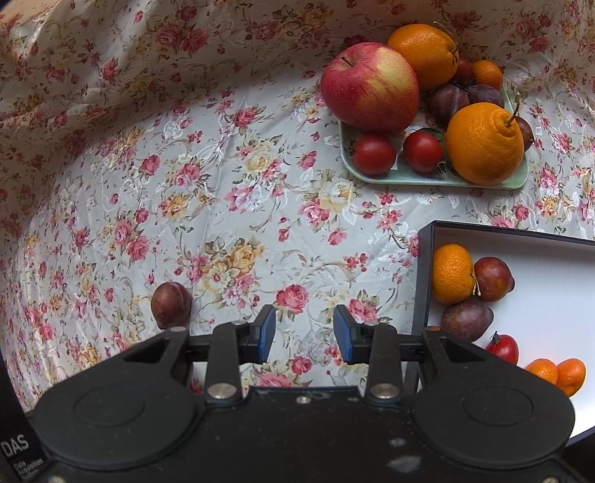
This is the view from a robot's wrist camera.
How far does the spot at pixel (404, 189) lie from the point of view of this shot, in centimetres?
About 21.9 cm.
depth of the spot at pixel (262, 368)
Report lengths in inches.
About 8.3 in.
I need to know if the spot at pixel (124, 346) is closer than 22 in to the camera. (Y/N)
Y.
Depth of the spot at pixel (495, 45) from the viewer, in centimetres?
About 18.3 cm.
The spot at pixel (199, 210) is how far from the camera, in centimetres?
About 23.6 cm.
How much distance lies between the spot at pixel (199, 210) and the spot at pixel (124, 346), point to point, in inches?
About 6.5 in.
